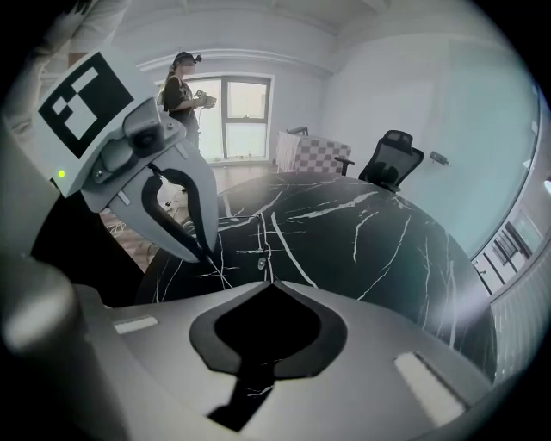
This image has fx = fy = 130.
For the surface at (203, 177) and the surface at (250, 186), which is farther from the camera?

surface at (250, 186)

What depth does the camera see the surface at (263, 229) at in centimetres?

21.0

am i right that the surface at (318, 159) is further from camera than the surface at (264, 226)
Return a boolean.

true

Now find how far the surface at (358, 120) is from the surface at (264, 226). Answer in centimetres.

227.8

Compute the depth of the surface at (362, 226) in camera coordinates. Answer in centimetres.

23.4

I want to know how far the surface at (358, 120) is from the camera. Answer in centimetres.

145.1

